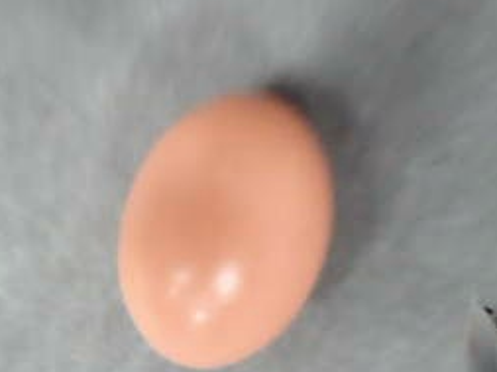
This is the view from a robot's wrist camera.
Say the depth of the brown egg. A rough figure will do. Looks like 7 inches.
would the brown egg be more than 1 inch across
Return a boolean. True
